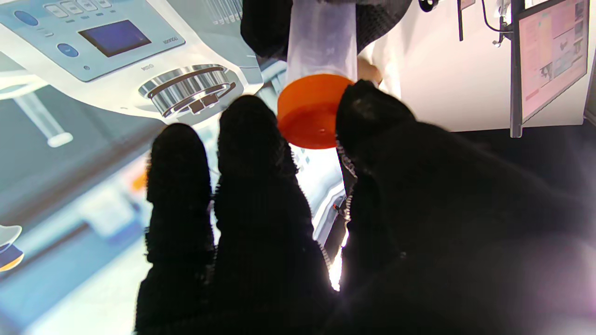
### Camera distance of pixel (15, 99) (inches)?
About 16.5 inches.

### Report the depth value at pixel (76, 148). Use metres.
That's 0.480 metres.

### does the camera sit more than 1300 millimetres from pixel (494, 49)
Yep

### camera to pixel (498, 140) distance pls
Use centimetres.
About 360.2 centimetres.

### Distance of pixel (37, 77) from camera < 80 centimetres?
Yep

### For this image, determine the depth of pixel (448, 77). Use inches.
133.3 inches.

